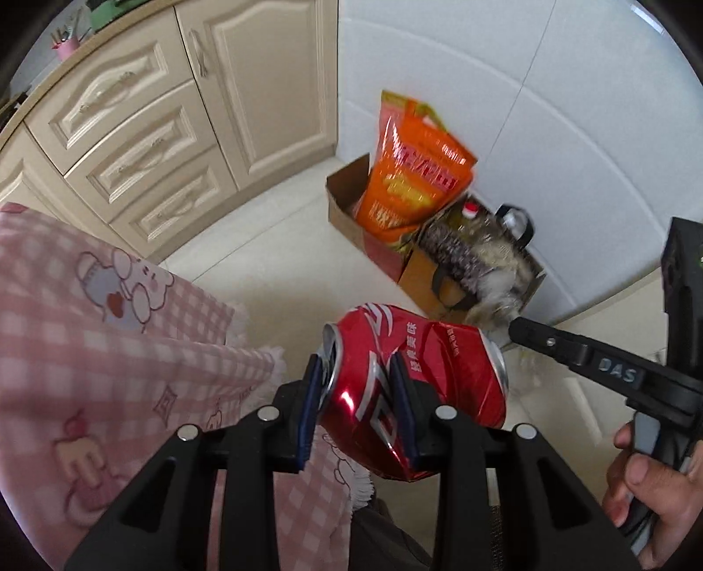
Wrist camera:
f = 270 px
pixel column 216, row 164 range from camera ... 66 centimeters.
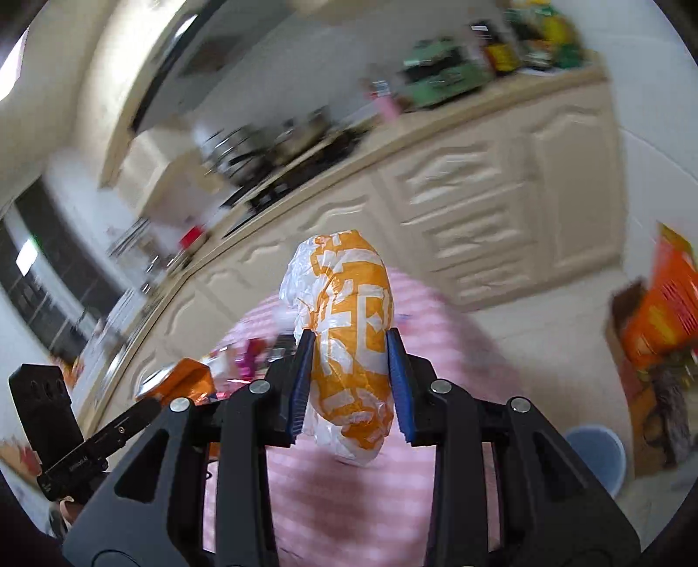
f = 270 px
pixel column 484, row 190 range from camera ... 70 centimeters.
